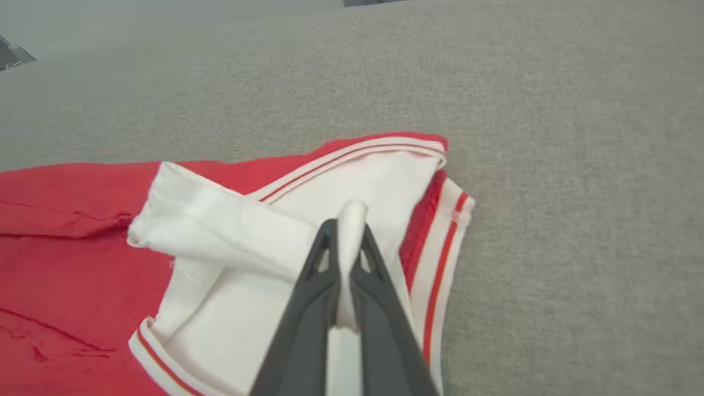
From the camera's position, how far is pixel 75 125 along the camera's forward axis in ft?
1.00

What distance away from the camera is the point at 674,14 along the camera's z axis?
8.47 inches

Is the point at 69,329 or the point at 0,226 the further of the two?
the point at 0,226

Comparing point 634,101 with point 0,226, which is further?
point 0,226

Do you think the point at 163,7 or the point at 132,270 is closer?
the point at 132,270

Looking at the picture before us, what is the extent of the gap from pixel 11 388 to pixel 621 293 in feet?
1.03

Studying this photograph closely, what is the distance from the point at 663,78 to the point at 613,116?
4.4cm

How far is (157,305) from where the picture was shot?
0.588ft

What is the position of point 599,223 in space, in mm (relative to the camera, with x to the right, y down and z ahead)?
(115, 12, 154)

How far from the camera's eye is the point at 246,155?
225mm

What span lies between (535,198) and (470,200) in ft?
0.10

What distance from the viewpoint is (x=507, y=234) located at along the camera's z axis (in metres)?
0.16

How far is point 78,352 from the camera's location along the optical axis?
0.573ft

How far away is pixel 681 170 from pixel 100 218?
12.45 inches

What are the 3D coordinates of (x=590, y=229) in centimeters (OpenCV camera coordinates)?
(11.1, 1.4, 15.4)

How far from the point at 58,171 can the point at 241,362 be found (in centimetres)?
19.5

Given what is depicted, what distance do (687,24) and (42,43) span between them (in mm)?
1233

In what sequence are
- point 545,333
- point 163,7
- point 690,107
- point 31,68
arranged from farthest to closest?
point 163,7, point 31,68, point 690,107, point 545,333

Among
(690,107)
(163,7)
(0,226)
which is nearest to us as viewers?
(690,107)

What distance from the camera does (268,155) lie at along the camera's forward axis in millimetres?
220

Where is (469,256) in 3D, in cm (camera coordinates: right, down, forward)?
(5.6, 2.8, 15.9)

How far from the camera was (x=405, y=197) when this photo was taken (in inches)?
5.70

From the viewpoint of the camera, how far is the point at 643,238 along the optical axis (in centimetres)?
14.7
